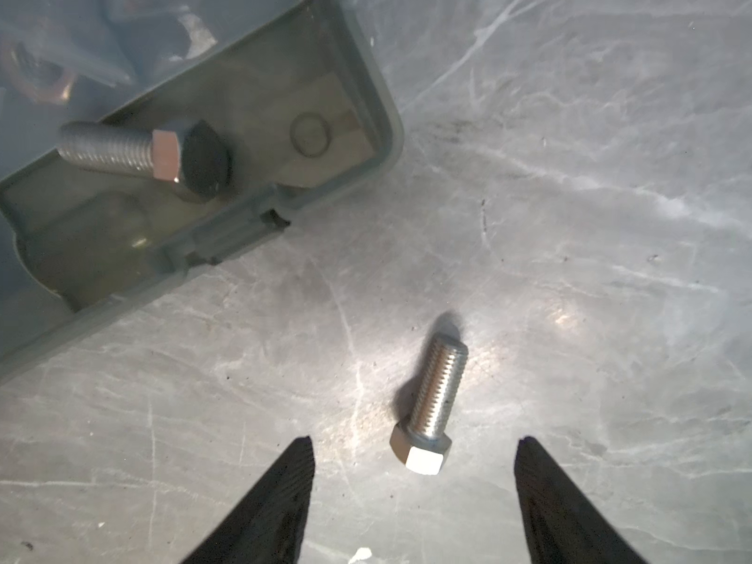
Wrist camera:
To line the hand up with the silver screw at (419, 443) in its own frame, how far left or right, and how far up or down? right: 0.004 m; down: 0.029 m
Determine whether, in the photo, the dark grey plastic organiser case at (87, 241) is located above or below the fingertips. above
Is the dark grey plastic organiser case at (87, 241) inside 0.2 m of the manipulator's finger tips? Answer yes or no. yes
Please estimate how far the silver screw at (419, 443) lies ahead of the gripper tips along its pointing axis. 0.024 m
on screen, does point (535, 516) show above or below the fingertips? below
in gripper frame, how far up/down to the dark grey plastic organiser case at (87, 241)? up: 0.041 m
